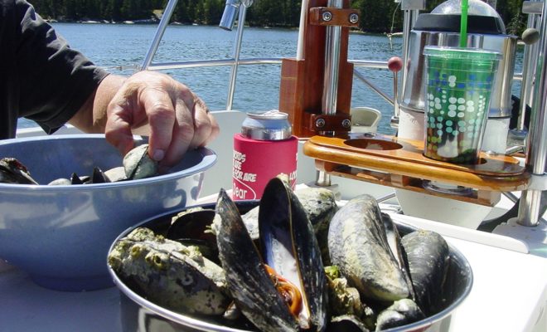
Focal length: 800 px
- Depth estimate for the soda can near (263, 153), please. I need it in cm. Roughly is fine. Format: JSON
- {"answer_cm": 101}
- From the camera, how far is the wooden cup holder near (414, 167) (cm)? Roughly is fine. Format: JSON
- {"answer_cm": 115}
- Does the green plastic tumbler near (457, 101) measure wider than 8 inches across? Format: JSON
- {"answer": false}
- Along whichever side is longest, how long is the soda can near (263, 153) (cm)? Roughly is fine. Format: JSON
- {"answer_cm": 12}
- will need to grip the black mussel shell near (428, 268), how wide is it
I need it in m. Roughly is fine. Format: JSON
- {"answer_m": 0.04}
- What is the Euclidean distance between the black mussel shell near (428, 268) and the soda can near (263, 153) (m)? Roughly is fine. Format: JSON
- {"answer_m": 0.34}
